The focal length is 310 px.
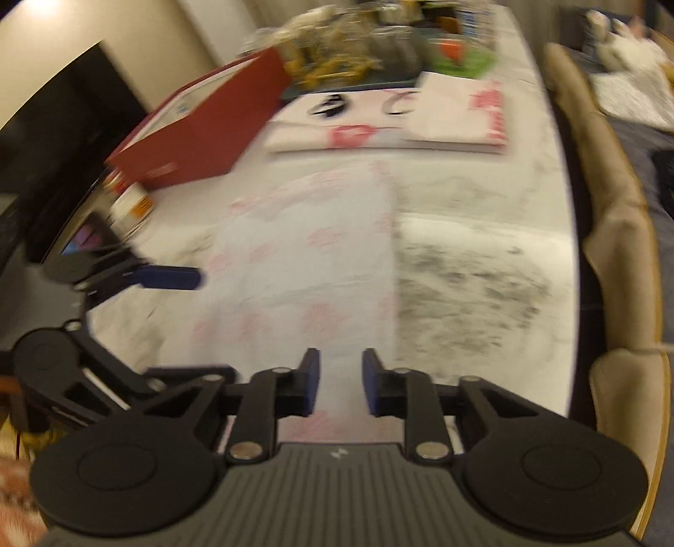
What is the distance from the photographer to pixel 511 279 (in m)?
0.19

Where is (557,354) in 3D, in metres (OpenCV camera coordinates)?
(0.131, 0.040, 0.154)

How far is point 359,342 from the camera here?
201 millimetres

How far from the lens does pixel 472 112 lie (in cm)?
26.6

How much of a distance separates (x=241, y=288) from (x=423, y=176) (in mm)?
191

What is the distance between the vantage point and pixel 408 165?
0.28 meters

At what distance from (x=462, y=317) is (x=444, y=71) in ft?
1.24

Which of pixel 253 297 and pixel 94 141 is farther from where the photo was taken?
pixel 94 141

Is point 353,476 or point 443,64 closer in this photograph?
point 353,476

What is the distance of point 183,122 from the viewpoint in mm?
318

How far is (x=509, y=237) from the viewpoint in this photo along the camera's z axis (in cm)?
20.6

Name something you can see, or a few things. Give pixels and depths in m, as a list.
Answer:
- red box [207,126]: 0.341 m

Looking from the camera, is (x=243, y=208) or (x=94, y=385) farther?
(x=243, y=208)

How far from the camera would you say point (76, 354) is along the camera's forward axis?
0.393 feet

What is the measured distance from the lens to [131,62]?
1.19m

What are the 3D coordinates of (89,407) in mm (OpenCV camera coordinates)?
(-121, 58, 107)

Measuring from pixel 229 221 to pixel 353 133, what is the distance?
16.8cm

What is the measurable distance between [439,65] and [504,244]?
0.33 meters
